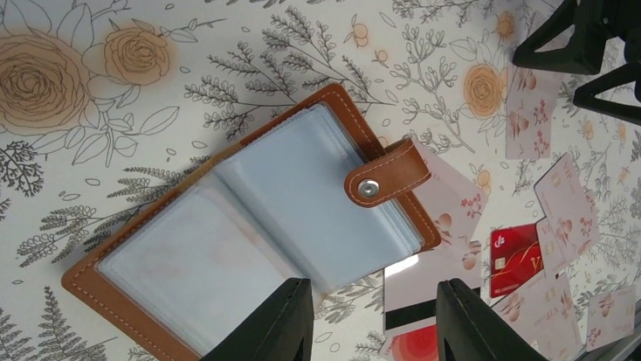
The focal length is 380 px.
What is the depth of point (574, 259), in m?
0.346
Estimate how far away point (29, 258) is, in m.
0.159
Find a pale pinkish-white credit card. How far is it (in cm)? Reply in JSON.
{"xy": [569, 209], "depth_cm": 33.8}
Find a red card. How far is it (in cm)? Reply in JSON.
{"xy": [515, 246], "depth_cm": 30.7}
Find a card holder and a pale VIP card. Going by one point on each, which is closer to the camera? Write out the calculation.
Card holder: pixel (271, 218), depth ≈ 19.4 cm
Pale VIP card: pixel (610, 324), depth ≈ 38.4 cm
Comparison: 19.4 < 38.4
Closer to the camera: card holder
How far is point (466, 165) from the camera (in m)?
0.277
